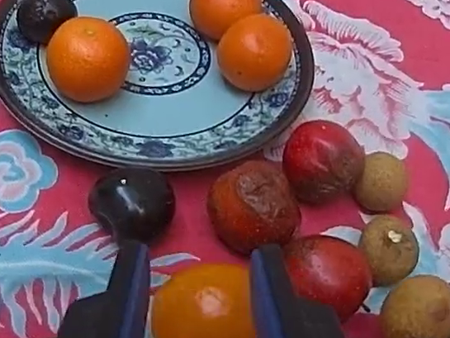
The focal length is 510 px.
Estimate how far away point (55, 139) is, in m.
0.18
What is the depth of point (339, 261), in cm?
15.1
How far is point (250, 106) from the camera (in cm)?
22.0
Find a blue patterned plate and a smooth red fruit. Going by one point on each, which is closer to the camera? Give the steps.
Blue patterned plate: pixel (176, 116), depth ~ 21.0 cm
Smooth red fruit: pixel (323, 157), depth ~ 17.8 cm
Depths: 17.8 < 21.0
Answer: smooth red fruit
